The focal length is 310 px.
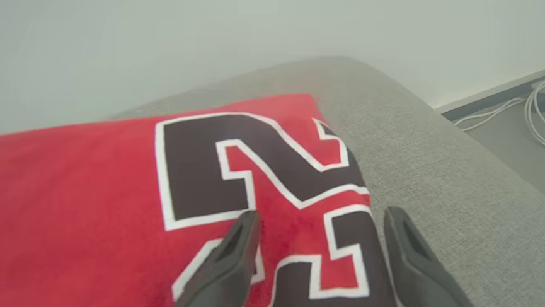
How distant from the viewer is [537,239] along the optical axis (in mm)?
145

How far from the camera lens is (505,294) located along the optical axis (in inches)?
5.07

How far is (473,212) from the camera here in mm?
167

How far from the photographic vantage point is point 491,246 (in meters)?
0.149

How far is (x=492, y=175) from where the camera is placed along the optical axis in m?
0.185

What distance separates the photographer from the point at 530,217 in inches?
6.13

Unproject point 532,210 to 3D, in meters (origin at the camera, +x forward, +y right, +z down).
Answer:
(0.159, 0.153, 0.032)

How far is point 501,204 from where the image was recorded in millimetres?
166

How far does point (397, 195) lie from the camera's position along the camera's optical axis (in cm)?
18.8

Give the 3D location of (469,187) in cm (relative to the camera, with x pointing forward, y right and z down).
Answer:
(18.2, 12.5, 2.1)

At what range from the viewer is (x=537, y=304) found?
4.80 inches
